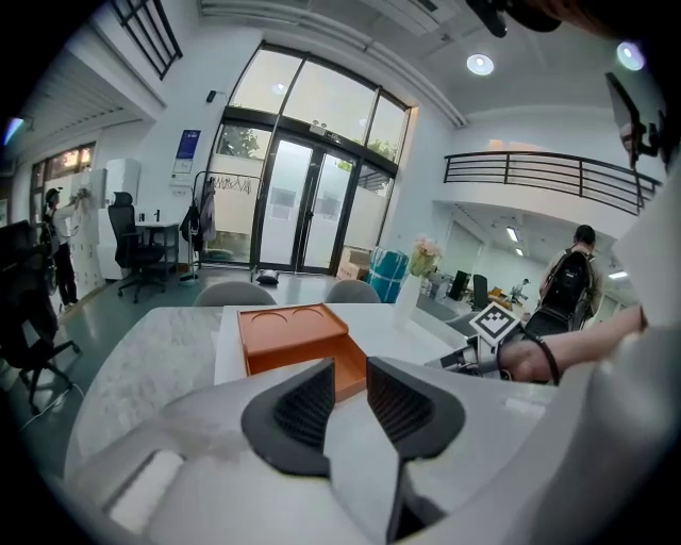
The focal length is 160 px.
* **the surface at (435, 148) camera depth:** 9.0 feet.
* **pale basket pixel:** Pale basket not visible.
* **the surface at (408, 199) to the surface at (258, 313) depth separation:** 8.6 feet.
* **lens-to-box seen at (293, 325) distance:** 1.2 feet.
